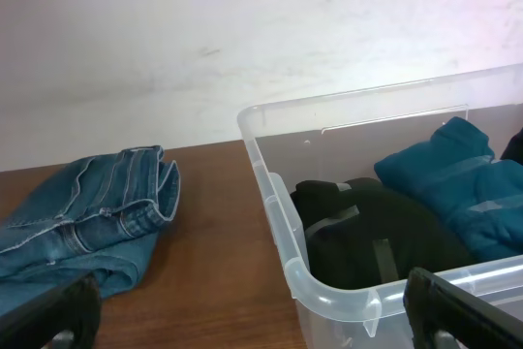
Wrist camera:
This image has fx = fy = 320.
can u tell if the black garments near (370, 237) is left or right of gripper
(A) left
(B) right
B
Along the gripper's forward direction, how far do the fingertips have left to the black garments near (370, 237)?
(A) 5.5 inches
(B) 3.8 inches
A
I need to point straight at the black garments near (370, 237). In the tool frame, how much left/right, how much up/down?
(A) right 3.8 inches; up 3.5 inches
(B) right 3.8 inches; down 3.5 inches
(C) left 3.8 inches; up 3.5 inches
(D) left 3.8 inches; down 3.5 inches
B
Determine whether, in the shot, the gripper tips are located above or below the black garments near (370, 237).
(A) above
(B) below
B
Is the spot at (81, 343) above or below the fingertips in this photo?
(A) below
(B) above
A
